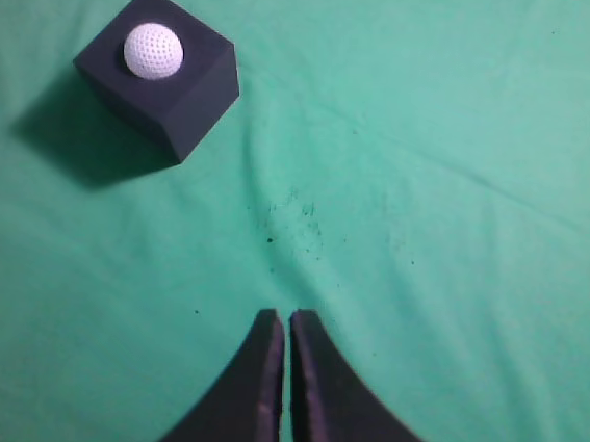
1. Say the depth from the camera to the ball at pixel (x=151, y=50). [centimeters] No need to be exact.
About 34 centimeters
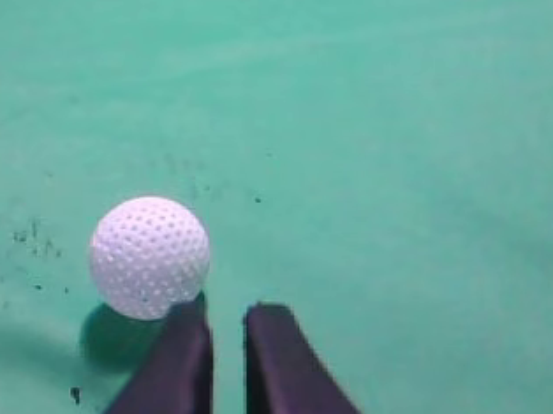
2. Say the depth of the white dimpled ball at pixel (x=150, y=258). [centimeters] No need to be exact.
About 27 centimeters
